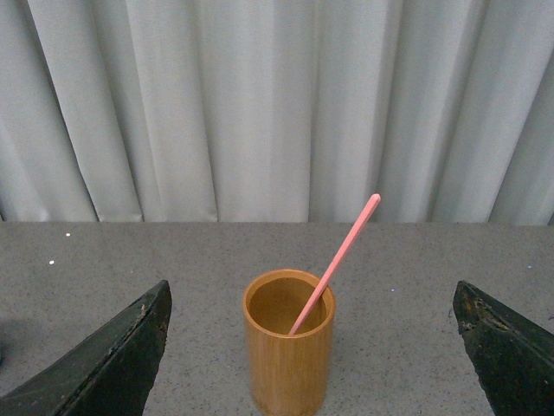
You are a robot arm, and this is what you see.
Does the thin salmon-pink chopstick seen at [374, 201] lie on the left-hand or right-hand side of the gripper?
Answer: right
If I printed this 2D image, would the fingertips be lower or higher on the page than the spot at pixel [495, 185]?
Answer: lower
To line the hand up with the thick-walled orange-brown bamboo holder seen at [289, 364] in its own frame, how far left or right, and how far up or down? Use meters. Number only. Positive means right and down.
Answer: (0.002, 0.180)
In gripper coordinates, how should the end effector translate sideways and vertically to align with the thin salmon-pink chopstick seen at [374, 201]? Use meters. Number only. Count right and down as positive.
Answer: (0.072, 0.066)
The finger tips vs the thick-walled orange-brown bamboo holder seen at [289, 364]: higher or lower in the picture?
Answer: higher
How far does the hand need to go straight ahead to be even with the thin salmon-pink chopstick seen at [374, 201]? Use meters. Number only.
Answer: 0.177
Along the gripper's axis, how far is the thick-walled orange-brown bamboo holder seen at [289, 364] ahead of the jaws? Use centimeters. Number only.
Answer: 10.6
